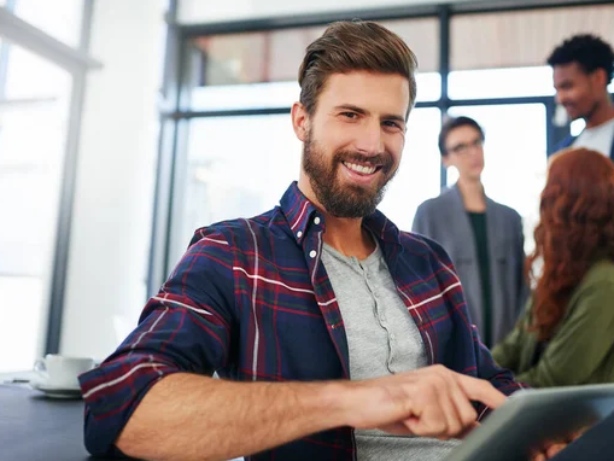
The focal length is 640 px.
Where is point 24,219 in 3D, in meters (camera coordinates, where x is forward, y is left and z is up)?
(4.16, 1.81, 0.07)

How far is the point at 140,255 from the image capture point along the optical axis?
452 centimetres

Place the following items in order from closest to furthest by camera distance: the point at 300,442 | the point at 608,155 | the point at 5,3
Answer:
the point at 300,442 → the point at 608,155 → the point at 5,3

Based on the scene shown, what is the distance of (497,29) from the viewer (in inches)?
161

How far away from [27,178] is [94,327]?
1075 millimetres

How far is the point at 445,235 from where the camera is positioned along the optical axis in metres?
3.08

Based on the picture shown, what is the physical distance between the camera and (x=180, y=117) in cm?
466

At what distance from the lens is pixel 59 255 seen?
4.37m

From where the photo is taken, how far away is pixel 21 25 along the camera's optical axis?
12.9 feet

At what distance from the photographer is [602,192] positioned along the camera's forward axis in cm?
194

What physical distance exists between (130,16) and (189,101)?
71 cm

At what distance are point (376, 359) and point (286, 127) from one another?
349 cm

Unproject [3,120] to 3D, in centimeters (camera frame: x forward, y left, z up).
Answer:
(389, 182, 66)

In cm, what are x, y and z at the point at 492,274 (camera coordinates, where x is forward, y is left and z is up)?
(305, -89, -21)

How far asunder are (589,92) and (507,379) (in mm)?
2150

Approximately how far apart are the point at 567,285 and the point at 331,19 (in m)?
3.12

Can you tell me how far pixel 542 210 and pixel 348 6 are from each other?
111 inches

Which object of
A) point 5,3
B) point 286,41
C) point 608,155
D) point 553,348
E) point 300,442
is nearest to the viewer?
point 300,442

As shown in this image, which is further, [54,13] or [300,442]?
[54,13]

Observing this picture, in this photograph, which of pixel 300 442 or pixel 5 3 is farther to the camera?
pixel 5 3

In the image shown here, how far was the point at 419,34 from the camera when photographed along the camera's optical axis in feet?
14.0

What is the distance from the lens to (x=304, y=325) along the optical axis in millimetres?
1048

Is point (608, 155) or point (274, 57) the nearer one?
point (608, 155)
